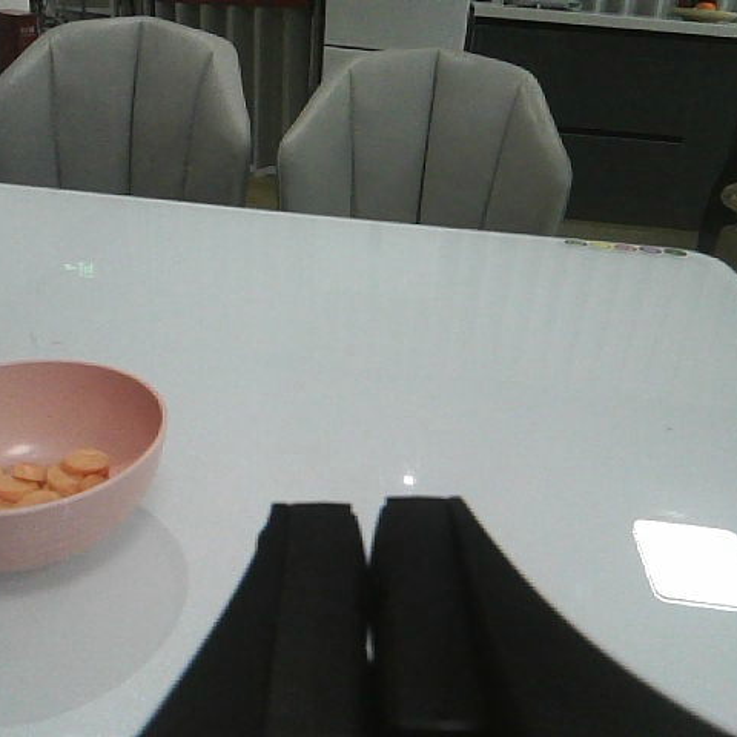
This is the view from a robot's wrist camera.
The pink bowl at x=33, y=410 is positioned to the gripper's left.
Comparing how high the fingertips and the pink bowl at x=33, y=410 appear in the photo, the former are lower.
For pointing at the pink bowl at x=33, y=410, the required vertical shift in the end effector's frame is down.
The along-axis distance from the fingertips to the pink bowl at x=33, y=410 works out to 28 centimeters.
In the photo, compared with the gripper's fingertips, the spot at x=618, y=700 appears lower.
